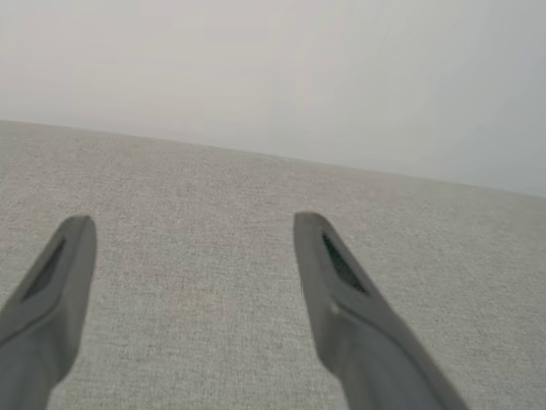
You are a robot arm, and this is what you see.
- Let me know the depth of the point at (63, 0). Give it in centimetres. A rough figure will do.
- The camera is 59 centimetres from the point at (63, 0).
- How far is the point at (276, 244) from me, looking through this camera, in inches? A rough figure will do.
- Looks like 15 inches.
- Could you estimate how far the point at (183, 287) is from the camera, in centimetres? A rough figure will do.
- I'd say 32 centimetres.
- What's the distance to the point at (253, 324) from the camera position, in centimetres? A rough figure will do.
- 30 centimetres or so.
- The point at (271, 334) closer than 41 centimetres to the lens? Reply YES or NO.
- YES
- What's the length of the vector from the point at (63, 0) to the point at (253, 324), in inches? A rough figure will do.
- Close to 20 inches.
